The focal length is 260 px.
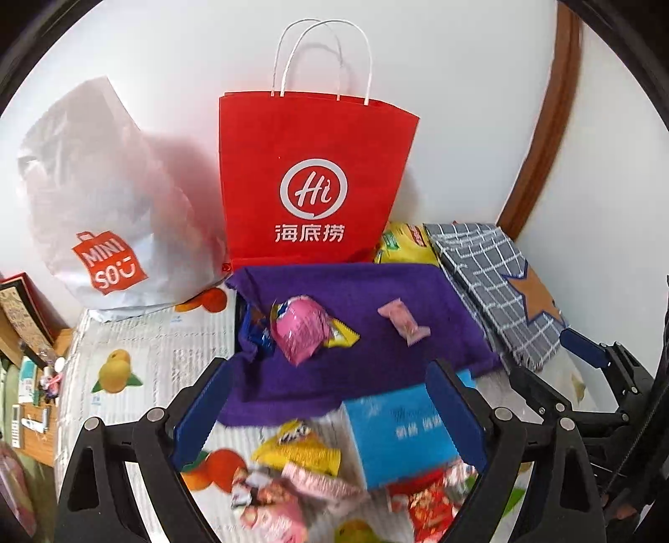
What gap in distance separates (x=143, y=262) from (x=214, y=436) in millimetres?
211

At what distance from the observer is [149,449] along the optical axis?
0.05m

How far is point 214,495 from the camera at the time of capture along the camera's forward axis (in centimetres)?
17.3

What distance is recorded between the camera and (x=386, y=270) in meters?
0.41

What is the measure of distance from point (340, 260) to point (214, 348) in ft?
0.73

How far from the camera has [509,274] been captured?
45.7 cm

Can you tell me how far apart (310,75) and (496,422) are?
414 mm

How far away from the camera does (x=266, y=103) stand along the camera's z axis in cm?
20.7

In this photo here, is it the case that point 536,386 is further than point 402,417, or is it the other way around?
point 402,417

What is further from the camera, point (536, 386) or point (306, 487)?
point (306, 487)

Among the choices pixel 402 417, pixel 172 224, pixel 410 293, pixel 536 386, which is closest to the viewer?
pixel 536 386

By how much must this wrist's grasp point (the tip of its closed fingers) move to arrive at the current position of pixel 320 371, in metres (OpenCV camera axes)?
(-0.010, 0.062, 0.163)

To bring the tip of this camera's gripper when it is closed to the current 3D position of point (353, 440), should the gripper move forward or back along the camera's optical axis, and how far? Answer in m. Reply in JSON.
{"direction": "forward", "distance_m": 0.062}

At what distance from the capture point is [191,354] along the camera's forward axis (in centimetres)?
28.1

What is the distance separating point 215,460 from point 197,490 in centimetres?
4.2

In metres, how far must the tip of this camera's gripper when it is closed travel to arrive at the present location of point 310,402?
0.13

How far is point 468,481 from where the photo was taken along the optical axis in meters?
0.19

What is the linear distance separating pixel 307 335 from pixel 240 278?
0.439ft

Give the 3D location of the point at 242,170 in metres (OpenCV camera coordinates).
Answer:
(-0.099, -0.135, 0.258)

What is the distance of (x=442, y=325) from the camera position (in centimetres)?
36.5

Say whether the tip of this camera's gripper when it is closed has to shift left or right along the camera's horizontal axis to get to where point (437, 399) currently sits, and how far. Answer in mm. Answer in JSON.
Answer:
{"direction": "right", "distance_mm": 46}

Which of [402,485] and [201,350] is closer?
[402,485]

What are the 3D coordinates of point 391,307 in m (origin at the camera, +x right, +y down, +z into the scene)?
(0.087, 0.024, 0.357)

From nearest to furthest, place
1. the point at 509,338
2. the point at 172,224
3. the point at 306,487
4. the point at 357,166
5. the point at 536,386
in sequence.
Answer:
1. the point at 536,386
2. the point at 306,487
3. the point at 172,224
4. the point at 357,166
5. the point at 509,338

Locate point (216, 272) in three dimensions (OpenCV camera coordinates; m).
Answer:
(-0.171, -0.026, 0.362)

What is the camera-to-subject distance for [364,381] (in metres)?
0.29

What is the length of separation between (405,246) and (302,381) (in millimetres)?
295
